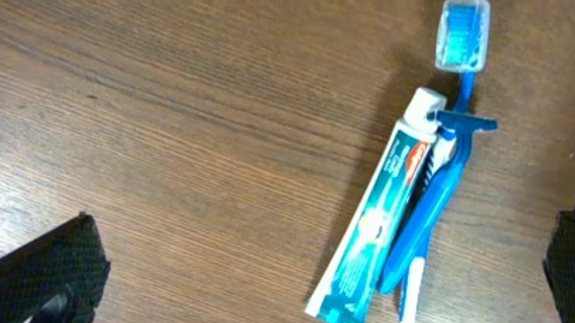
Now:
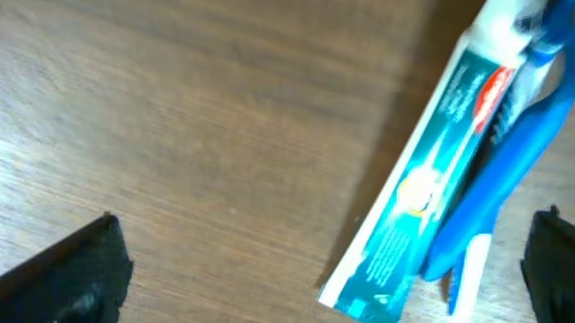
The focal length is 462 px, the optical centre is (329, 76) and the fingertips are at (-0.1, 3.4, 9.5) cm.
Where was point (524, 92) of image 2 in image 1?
[440, 158]
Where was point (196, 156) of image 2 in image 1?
[222, 202]
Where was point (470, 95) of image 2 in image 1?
[402, 159]
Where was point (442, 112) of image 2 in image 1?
[386, 170]
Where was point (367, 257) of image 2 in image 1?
[339, 275]
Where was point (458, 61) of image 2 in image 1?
[394, 137]
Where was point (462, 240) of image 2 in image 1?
[403, 261]
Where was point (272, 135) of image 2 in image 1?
[275, 186]
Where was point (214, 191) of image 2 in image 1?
[233, 228]
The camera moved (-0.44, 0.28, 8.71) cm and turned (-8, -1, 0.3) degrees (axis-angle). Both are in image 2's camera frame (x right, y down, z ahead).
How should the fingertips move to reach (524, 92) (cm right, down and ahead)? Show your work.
Match in image 1: (440, 158)
Lens distortion: small
Corrected for the turn = (440, 158) rotated by (8, 1, -0.3) degrees = (447, 92)
Shift in x = 447 − 524 = -77 px
Pixels from centre = 447 − 329 = 118 px
Depth = (focal length × move right − pixels from centre × move ahead) / shift = (462 × (-0.44) − 118 × 8.71) / (-77) = (-203.28 − 1027.78) / (-77) = -1231.06 / (-77) = 16.0 cm
Right of the camera = (x − centre x) × depth / focal length = (524 − 329) × 16.0 / 462 = 6.8 cm
Down from the camera = (y − centre y) × depth / focal length = (92 − 76) × 16.0 / 462 = 0.6 cm
From the fingertips = (right, down, depth) − fingertips = (6.8, 0.6, 16.0) − (-0.1, 3.4, 9.5) = (6.9, -2.8, 6.5) cm
Between the fingers? no
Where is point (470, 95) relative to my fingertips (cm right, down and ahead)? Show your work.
Match in image 1: (402, 159)
Lens distortion: small
Corrected for the turn = (402, 159) rotated by (8, 1, -0.3) degrees = (409, 93)
Shift in x = 409 − 470 = -61 px
Pixels from centre = 409 − 329 = 80 px
Depth = (focal length × move right − pixels from centre × move ahead) / shift = (462 × (-0.44) − 80 × 8.71) / (-61) = (-203.28 − 696.8) / (-61) = -900.08 / (-61) = 14.8 cm
Right of the camera = (x − centre x) × depth / focal length = (470 − 329) × 14.8 / 462 = 4.5 cm
Down from the camera = (y − centre y) × depth / focal length = (95 − 76) × 14.8 / 462 = 0.6 cm
From the fingertips = (right, down, depth) − fingertips = (4.5, 0.6, 14.8) − (-0.1, 3.4, 9.5) = (4.6, -2.8, 5.3) cm
Between the fingers? no
